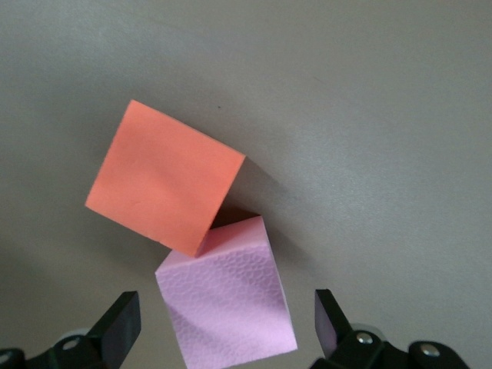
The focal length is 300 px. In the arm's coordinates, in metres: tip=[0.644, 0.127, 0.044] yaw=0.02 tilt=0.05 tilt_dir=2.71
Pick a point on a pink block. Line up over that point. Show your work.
Pink block: pixel (224, 297)
Where the gripper would land: (228, 294)
Offset right in the image: about 0.000 m
Offset up in the image: about 0.006 m
Image right, in the arm's axes = (cos(yaw), sin(yaw)) = (cos(0.02), sin(0.02)) = (1.000, 0.020)
Image up, in the arm's axes = (-sin(yaw), cos(yaw)) = (-0.020, 1.000)
Move = offset right * image right + offset up * image up = 0.000 * (1.000, 0.020) + 0.006 * (-0.020, 1.000) = (0.000, 0.006) m
Target = tip + move = (0.644, 0.127) + (0.000, 0.006) = (0.644, 0.133) m
Distance to move = sqrt(0.000^2 + 0.006^2) = 0.006 m
Lined up before moving (within 0.02 m)? 0.006 < 0.02, so yes
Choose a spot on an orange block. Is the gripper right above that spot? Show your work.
Orange block: pixel (166, 176)
Where the gripper would land: (228, 294)
Offset right in the image: about -0.028 m
Offset up in the image: about 0.067 m
Image right, in the arm's axes = (cos(yaw), sin(yaw)) = (cos(0.02), sin(0.02)) = (1.000, 0.020)
Image up, in the arm's axes = (-sin(yaw), cos(yaw)) = (-0.020, 1.000)
Move = offset right * image right + offset up * image up = -0.028 * (1.000, 0.020) + 0.067 * (-0.020, 1.000) = (-0.029, 0.066) m
Target = tip + move = (0.644, 0.127) + (-0.029, 0.066) = (0.615, 0.193) m
Distance to move = sqrt((-0.029)^2 + 0.066^2) = 0.072 m
Lined up (within 0.02 m)? 0.072 >= 0.02, so no
